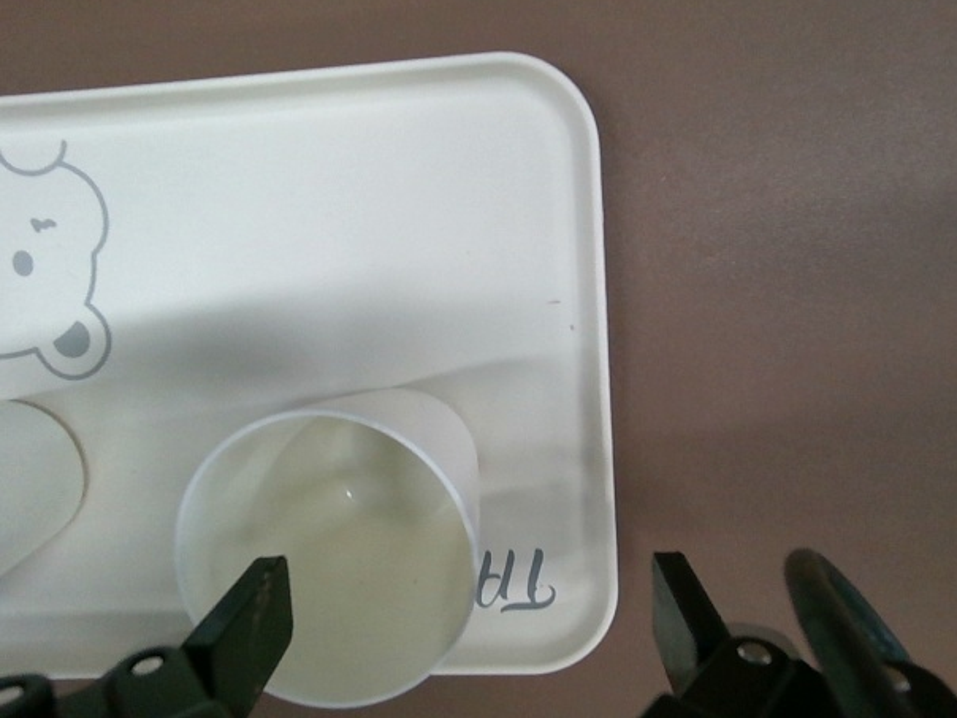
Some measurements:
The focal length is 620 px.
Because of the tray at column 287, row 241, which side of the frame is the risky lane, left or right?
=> Left
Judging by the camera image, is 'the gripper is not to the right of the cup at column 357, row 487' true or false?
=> False
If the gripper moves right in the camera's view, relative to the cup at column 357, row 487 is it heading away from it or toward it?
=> Away from it
